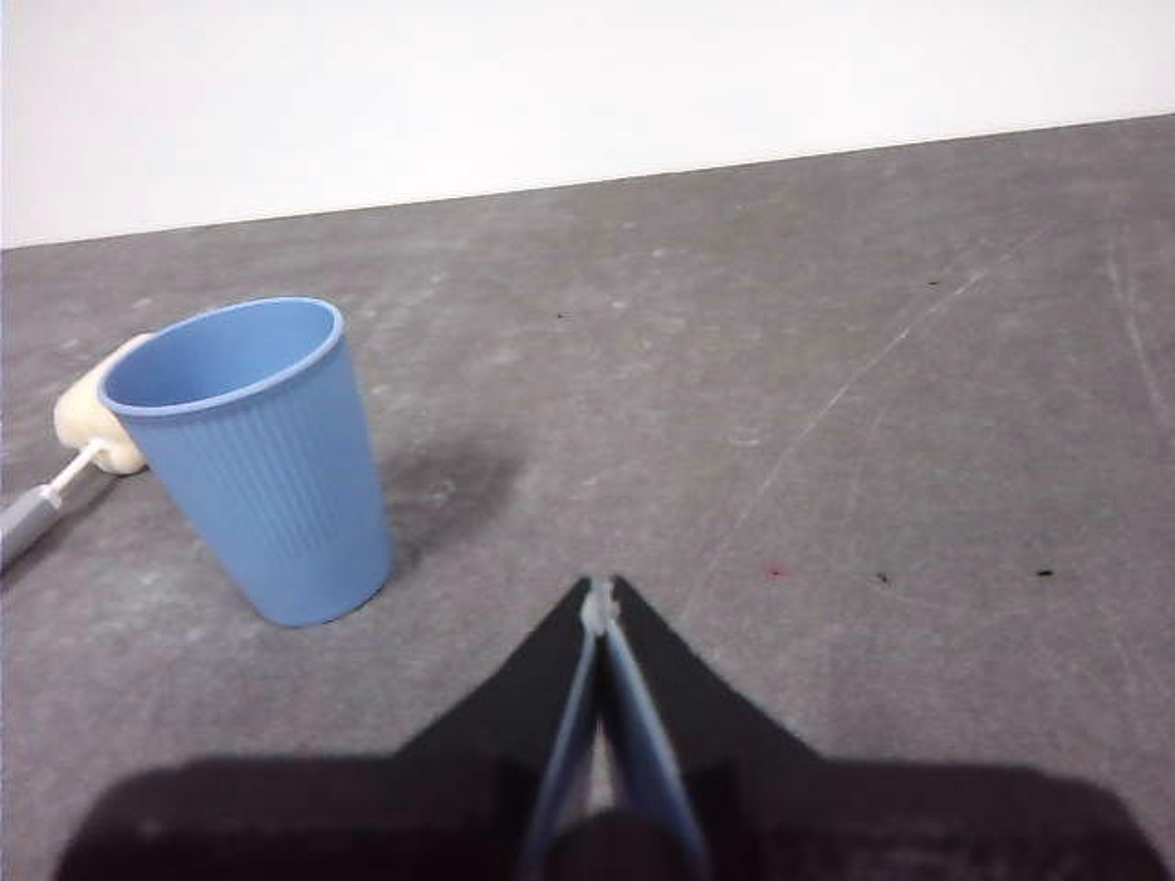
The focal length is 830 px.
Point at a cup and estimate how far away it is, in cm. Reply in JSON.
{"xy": [259, 461], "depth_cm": 27.0}
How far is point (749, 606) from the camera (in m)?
0.291
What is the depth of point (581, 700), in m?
0.103
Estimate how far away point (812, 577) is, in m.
0.297
